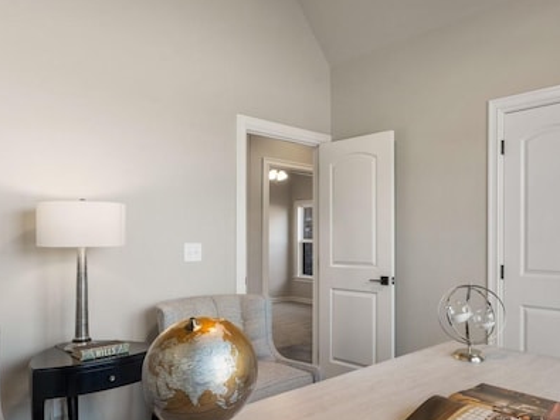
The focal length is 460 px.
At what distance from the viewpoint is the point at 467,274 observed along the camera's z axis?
298 cm

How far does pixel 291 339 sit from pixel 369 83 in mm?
3422

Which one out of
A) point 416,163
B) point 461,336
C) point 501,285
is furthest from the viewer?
point 416,163

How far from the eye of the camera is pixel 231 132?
341 centimetres

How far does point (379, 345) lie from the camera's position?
335cm

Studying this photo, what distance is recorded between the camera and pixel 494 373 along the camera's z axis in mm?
1389

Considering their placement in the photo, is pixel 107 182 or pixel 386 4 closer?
pixel 107 182

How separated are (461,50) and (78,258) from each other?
8.95ft

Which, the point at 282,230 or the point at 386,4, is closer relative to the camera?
the point at 386,4

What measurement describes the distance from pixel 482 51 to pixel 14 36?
2725mm

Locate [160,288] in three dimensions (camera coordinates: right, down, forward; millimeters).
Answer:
(-735, 505, 3031)

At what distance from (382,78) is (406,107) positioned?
0.36 meters

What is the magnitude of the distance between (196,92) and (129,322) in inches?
61.1

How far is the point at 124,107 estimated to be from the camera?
297cm

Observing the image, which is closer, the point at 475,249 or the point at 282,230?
the point at 475,249

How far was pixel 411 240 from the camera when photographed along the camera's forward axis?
3369 millimetres

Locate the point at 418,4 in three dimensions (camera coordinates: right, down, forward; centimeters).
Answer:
(100, -145, 324)

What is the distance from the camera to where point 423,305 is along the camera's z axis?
10.7 ft

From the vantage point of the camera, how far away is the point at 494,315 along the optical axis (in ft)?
5.36

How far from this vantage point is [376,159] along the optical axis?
3.47m

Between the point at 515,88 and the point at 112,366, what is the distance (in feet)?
9.21

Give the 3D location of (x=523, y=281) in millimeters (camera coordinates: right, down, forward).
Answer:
(1540, 450, 2688)

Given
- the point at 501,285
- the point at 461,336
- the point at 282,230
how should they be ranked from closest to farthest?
the point at 461,336 → the point at 501,285 → the point at 282,230
